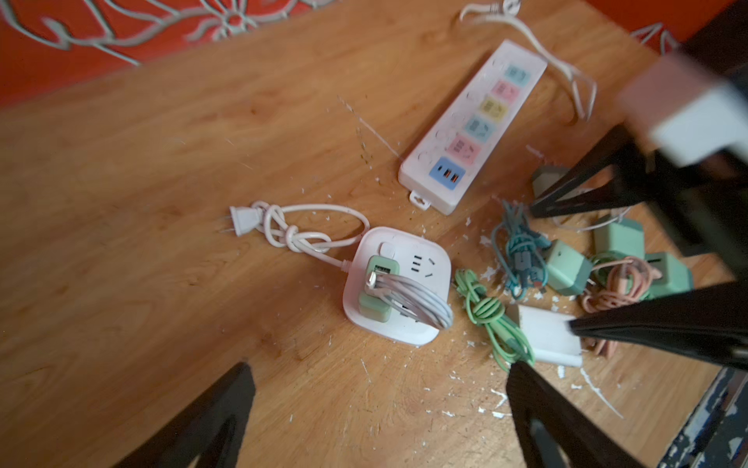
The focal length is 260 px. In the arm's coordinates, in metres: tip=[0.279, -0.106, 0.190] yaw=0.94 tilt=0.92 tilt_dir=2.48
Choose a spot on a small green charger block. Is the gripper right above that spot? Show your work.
Small green charger block: at (570, 268)
Spot straight below the gripper: (367, 367)
Error right in the picture ≈ 0.213 m
Error up in the picture ≈ 0.087 m
Picture right, in the arm's axes = (cos(yaw), sin(yaw)) = (cos(0.94), sin(0.94)) = (0.590, 0.808)
Picture up, in the arm's axes = (-sin(yaw), cos(yaw)) = (-0.808, 0.590)
Move = error right × picture right + error up × picture up = 0.213 × (0.590, 0.808) + 0.087 × (-0.808, 0.590) = (0.055, 0.223) m
Goal = tip + move = (0.279, -0.106) + (0.055, 0.223) = (0.334, 0.117) m
Distance to move = √(0.055² + 0.223²) = 0.230 m
Lined up (within 0.02 m)? 0.230 ≥ 0.02, so no
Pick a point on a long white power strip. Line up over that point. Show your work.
Long white power strip: at (442, 164)
Spot straight below the gripper: (367, 367)
Error right in the picture ≈ 0.086 m
Error up in the picture ≈ 0.204 m
Picture right, in the arm's axes = (cos(yaw), sin(yaw)) = (cos(0.94), sin(0.94)) = (0.590, 0.808)
Picture up, in the arm's axes = (-sin(yaw), cos(yaw)) = (-0.808, 0.590)
Move = error right × picture right + error up × picture up = 0.086 × (0.590, 0.808) + 0.204 × (-0.808, 0.590) = (-0.114, 0.190) m
Goal = tip + move = (0.279, -0.106) + (-0.114, 0.190) = (0.165, 0.084) m
Distance to move = √((-0.114)² + 0.190²) = 0.222 m
Lined up before the move (within 0.02 m)? 0.222 ≥ 0.02, so no
